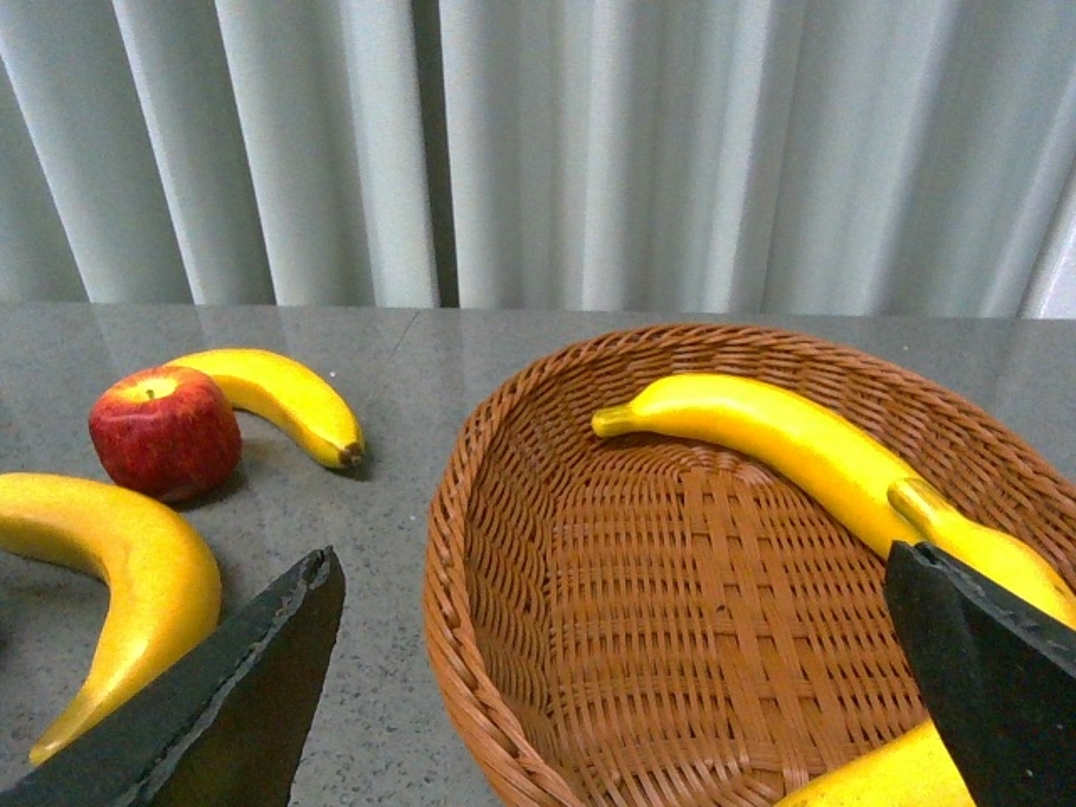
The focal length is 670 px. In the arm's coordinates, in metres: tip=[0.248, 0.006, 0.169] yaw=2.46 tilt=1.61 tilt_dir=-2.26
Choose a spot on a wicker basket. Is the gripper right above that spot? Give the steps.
Wicker basket: pixel (506, 506)
Going straight down, the gripper lands: below the picture
Error right in the picture: about -0.027 m
Error up in the picture: about 0.176 m
Picture right, in the arm's axes = (cos(yaw), sin(yaw)) = (cos(2.46), sin(2.46)) = (-0.777, 0.630)
Picture up, in the arm's axes = (-sin(yaw), cos(yaw)) = (-0.630, -0.777)
Move = error right * picture right + error up * picture up = -0.027 * (-0.777, 0.630) + 0.176 * (-0.630, -0.777) = (-0.090, -0.154) m
New position = tip + move = (0.248, 0.006) + (-0.090, -0.154) = (0.158, -0.148) m
Distance to move = sqrt((-0.090)^2 + (-0.154)^2) = 0.178 m
Lined up (within 0.02 m)? 0.178 >= 0.02, so no
